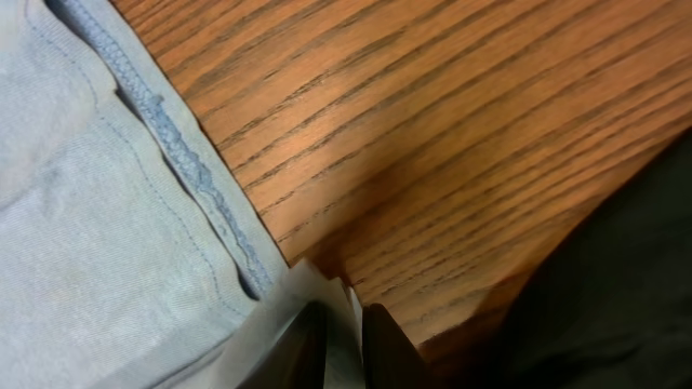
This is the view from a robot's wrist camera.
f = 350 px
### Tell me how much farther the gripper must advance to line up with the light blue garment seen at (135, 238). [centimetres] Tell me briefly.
4 cm forward.

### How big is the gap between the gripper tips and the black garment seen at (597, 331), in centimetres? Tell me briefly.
roughly 9 cm

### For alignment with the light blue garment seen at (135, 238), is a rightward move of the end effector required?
no

